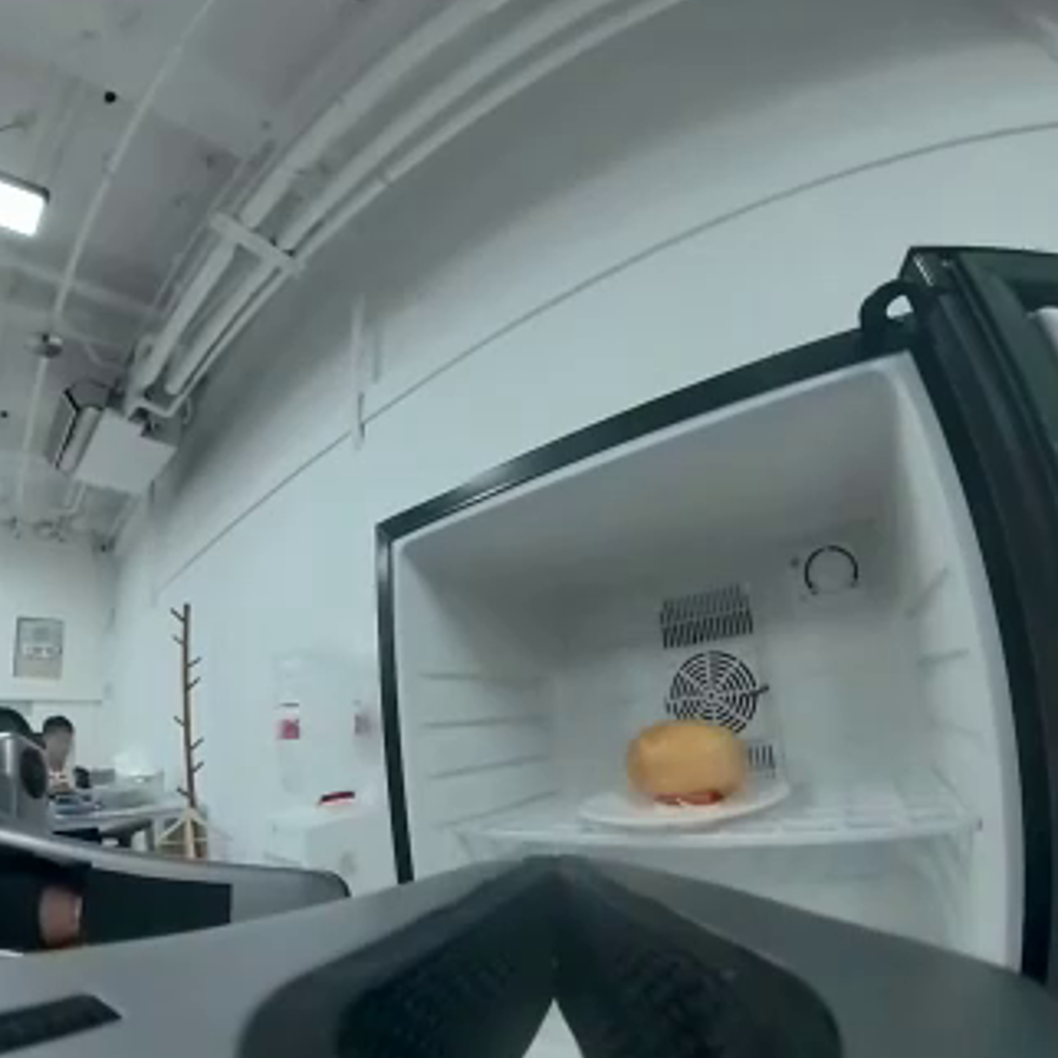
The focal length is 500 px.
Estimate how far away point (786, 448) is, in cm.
28.3
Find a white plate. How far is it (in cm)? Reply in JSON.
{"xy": [616, 809], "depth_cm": 34.2}
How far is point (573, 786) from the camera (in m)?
0.49
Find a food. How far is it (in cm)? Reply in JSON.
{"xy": [688, 763], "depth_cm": 32.7}
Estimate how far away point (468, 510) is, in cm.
34.5
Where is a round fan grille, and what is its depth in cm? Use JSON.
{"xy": [717, 691], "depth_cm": 43.1}
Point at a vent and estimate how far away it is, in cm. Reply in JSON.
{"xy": [711, 616], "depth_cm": 44.3}
